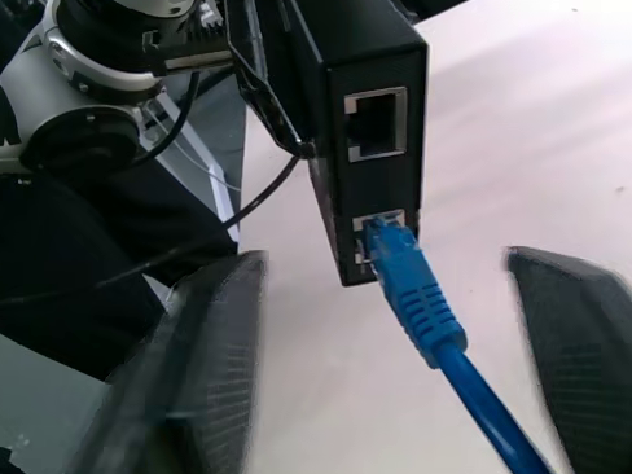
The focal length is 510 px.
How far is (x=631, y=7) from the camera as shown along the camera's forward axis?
0.40 meters

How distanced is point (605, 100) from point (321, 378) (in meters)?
0.27

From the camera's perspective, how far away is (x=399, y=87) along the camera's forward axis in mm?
100

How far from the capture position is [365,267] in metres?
0.13

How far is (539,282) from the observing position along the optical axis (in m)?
0.09

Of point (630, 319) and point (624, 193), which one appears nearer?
point (630, 319)

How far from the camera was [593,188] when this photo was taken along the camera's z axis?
28.6 cm

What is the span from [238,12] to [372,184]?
57 millimetres

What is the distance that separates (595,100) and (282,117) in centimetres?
31.3

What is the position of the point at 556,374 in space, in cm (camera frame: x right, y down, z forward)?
(4.0, 2.3, 8.2)

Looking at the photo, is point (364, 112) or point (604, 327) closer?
point (604, 327)

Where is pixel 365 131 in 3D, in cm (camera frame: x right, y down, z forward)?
(1.0, -2.2, 10.5)

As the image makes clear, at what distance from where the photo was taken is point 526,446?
0.226 feet

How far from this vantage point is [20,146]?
268 millimetres

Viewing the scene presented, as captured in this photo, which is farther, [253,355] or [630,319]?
[253,355]

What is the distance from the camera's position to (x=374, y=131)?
106 mm

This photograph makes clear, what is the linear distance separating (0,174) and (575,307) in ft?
0.97
